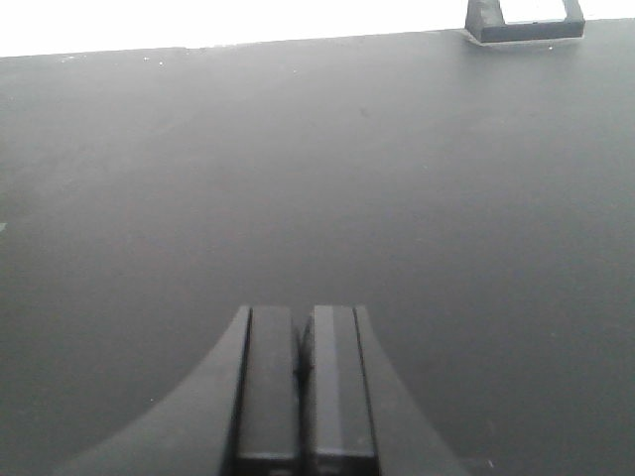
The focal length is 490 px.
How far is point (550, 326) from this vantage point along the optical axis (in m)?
0.28

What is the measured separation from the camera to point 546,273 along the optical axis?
0.32m

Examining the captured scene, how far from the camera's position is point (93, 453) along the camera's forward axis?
6.5 cm

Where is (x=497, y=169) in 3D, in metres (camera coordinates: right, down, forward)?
(0.169, -0.042, 0.434)

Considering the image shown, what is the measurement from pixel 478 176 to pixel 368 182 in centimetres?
9.5

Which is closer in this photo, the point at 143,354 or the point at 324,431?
the point at 324,431

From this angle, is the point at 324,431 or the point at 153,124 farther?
the point at 153,124

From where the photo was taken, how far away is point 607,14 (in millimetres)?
828

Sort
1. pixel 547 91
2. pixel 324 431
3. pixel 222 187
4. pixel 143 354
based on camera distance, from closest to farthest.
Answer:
pixel 324 431 → pixel 143 354 → pixel 222 187 → pixel 547 91

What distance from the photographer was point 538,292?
0.31 meters

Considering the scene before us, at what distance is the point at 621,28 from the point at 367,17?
0.39 meters

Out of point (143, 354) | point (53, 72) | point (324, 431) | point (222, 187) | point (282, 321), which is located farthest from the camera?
point (53, 72)

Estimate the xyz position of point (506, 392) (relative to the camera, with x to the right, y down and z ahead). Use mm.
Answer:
(101, 89, 249)

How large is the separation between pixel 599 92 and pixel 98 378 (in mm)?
582

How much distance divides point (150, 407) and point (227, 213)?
18.3cm

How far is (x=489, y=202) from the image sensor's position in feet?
1.28

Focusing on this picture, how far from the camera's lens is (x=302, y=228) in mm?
379

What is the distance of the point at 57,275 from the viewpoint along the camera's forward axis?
35.0 centimetres

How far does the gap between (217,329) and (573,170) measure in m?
0.33

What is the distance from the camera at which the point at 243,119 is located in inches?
22.53

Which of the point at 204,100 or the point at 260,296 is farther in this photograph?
the point at 204,100

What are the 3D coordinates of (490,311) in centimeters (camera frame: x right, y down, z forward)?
(11.1, 5.8, 29.6)

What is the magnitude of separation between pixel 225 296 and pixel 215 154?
215 mm
